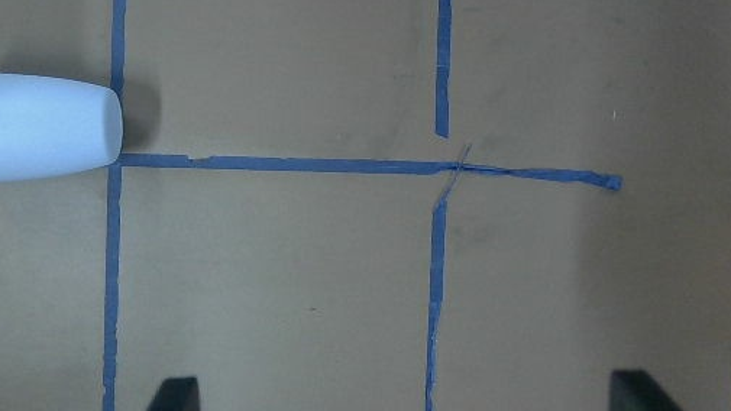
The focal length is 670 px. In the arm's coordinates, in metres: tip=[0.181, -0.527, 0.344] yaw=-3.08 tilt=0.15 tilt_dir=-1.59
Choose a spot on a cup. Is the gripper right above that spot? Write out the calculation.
Cup: pixel (2, 126)
Where the gripper would land: (366, 244)
Gap right in the picture ≈ -0.235 m
Gap up in the picture ≈ 0.088 m
Picture right, in the arm's axes = (cos(yaw), sin(yaw)) = (cos(-3.08), sin(-3.08)) = (-0.998, -0.062)
Picture up, in the arm's axes = (-sin(yaw), cos(yaw)) = (0.062, -0.998)
Move = gap right * picture right + gap up * picture up = -0.235 * (-0.998, -0.062) + 0.088 * (0.062, -0.998) = (0.240, -0.073) m
New position = tip + move = (0.181, -0.527) + (0.240, -0.073) = (0.421, -0.600) m
Distance to move = sqrt(0.240^2 + (-0.073)^2) = 0.251 m
Lined up (within 0.02 m)? 0.251 >= 0.02, so no
